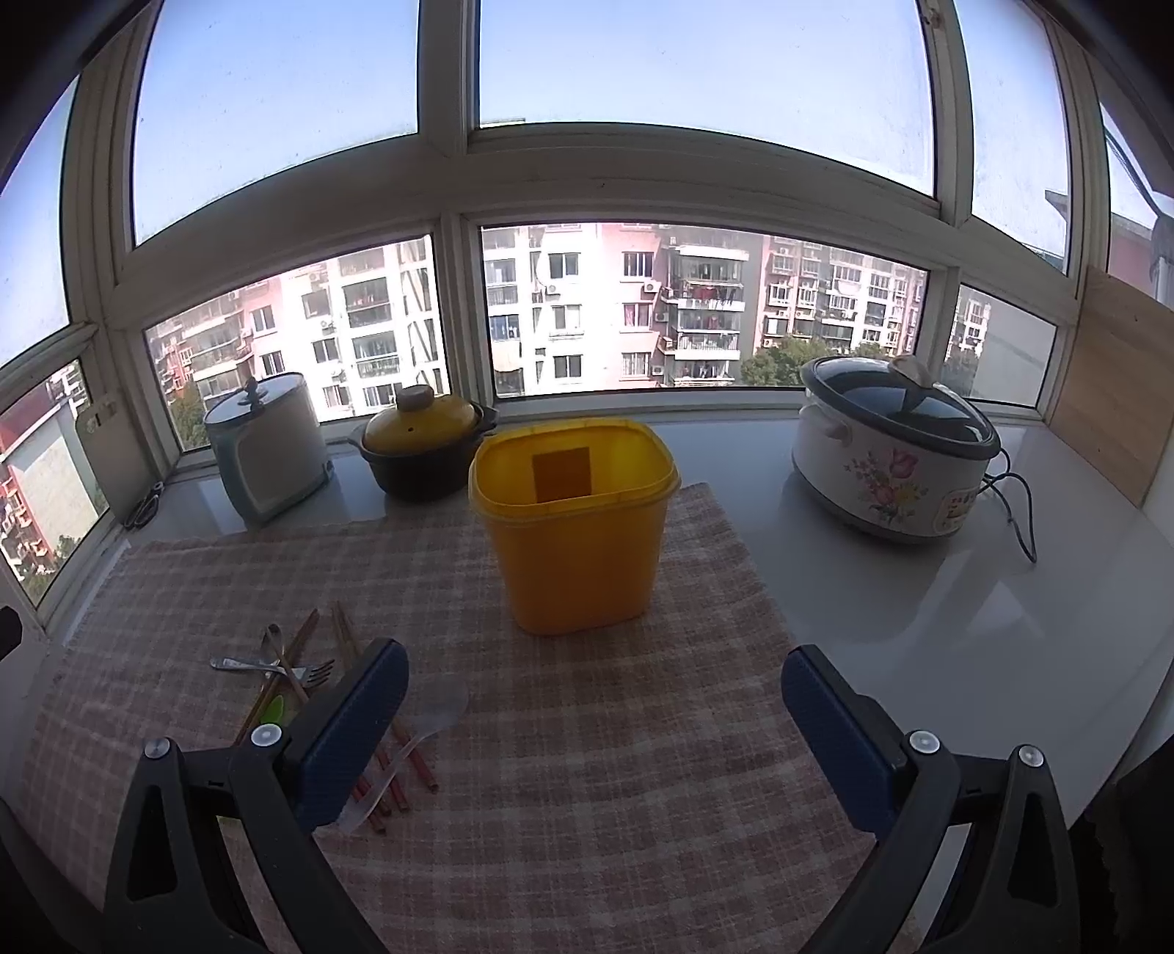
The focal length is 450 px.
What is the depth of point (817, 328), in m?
0.695
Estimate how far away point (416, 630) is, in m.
0.370
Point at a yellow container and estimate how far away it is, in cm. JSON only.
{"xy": [596, 574], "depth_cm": 32.6}
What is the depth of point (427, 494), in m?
0.523
